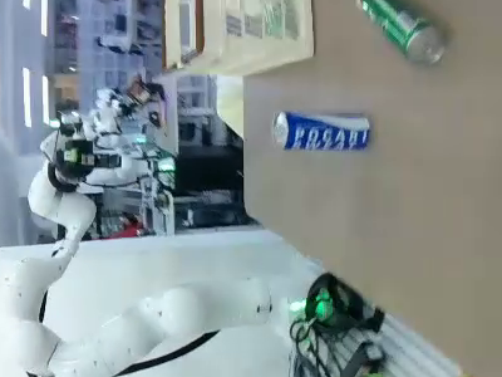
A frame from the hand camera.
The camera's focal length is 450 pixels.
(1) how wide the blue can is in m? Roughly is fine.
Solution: about 0.05 metres
